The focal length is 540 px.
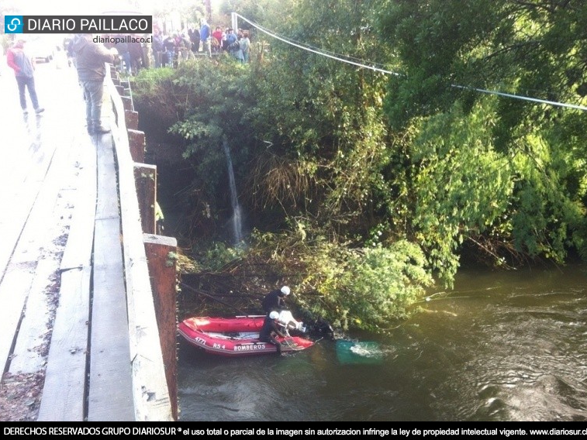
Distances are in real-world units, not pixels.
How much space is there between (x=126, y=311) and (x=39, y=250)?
179cm

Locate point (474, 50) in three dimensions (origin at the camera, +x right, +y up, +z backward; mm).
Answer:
(2857, 2679, -8454)

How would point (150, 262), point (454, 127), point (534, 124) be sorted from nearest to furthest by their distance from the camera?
1. point (150, 262)
2. point (534, 124)
3. point (454, 127)

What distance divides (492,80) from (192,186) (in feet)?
32.8

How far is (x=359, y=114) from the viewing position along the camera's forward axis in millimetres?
13631

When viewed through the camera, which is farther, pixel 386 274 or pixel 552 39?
pixel 386 274

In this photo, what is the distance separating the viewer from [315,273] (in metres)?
12.5

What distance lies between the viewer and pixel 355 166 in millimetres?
13874

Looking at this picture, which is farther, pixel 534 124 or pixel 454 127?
pixel 454 127

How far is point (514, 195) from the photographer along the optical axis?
13534 millimetres

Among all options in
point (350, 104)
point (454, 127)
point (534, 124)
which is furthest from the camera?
point (350, 104)

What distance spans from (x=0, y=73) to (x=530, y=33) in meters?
21.9

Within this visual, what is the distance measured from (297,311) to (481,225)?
15.4 feet

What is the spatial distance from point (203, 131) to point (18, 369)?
12.3 metres

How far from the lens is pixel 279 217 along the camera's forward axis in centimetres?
1534

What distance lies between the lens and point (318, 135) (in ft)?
46.0

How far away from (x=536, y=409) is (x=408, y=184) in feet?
22.2

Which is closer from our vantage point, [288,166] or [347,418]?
[347,418]

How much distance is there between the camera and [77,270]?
463 centimetres

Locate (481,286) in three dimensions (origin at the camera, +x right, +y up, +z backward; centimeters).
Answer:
(507, -179, -1445)

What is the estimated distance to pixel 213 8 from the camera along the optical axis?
34.8 m

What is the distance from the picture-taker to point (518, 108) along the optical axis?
792cm

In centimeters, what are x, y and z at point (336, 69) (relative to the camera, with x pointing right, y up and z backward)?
(105, 363, -1290)
